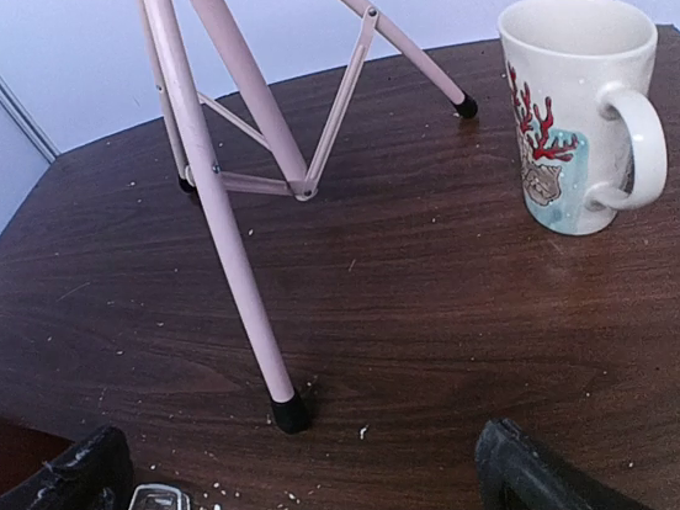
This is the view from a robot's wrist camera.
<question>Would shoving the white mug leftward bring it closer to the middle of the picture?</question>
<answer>yes</answer>
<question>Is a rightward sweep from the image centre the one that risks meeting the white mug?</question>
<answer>yes</answer>
